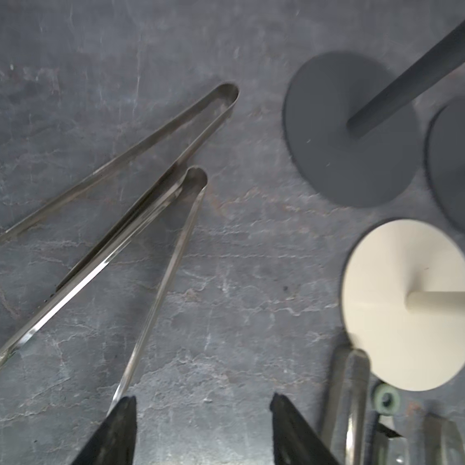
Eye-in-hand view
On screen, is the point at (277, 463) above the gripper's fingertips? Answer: No.
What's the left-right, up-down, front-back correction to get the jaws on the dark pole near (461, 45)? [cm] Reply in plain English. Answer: The move is 15.0 centimetres right, 11.5 centimetres up and 13.1 centimetres forward.
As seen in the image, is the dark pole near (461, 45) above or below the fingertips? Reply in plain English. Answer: The dark pole near (461, 45) appears above the fingertips in the image.
